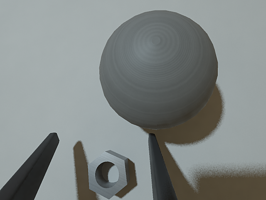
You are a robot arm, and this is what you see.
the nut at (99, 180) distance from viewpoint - 4.3 in.
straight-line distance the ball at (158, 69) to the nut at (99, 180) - 3.5 in.
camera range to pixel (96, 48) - 5.7 in.
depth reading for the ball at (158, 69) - 2.4 in.
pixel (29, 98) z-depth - 5.5 in.
